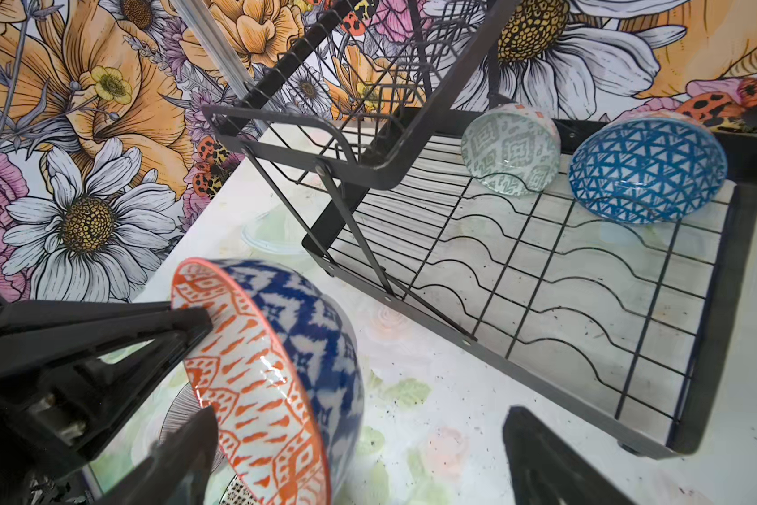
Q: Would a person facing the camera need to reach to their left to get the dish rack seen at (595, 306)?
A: Yes
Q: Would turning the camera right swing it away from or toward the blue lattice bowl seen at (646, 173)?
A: Toward
